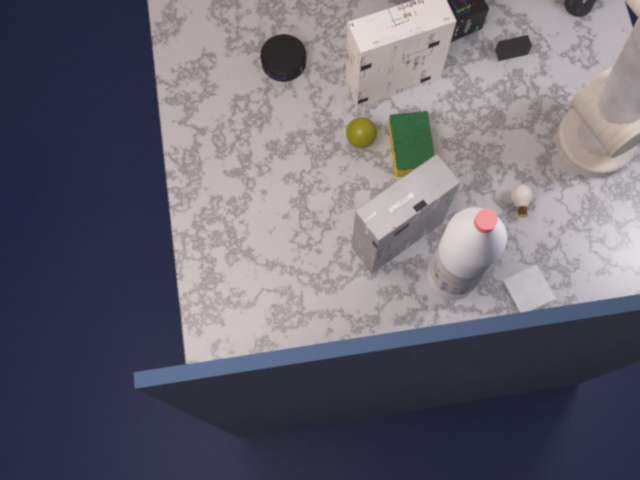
Which of the spot at (158, 474) and the can seen at (283, 57) is at the greater distance from the camera? Format: JSON
Answer: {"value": "spot at (158, 474)"}
From the viewpoint of this shot, is the spot at (383, 61) under 0.8 meters away? Format: JSON
Answer: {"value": false}
Next, the distance between the sponge seen at (410, 141) and the block seen at (513, 47). I need it in meters. Format: JSON
Answer: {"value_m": 0.27}
Estimate how far the box seen at (397, 49) lies from the can seen at (283, 57) in the physical scene. I need it in meters. Format: JSON
Answer: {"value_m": 0.25}
Tell me how far it is between the spot at (76, 199) and the spot at (394, 92). I need it in meters. Format: JSON
Answer: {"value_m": 1.22}
Guess how far the sponge seen at (410, 141) is from the lens. I need it in meters. Format: JSON
Answer: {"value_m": 1.41}
Looking at this photo, what's the depth of the block seen at (513, 47)? I need it in meters. Format: JSON
Answer: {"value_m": 1.47}
Camera-to-box seen at (397, 49) range? I need it in meters. Format: JSON
Answer: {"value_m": 1.32}
